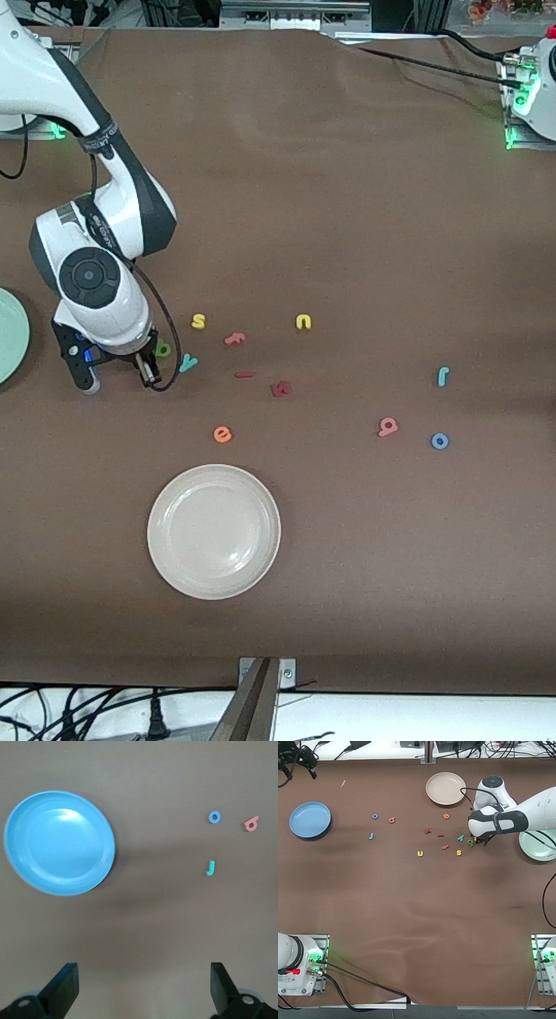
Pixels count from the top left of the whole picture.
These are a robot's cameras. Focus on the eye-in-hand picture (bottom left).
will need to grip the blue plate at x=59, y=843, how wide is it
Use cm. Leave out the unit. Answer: 19.8
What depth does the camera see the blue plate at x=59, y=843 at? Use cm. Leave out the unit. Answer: 43.6
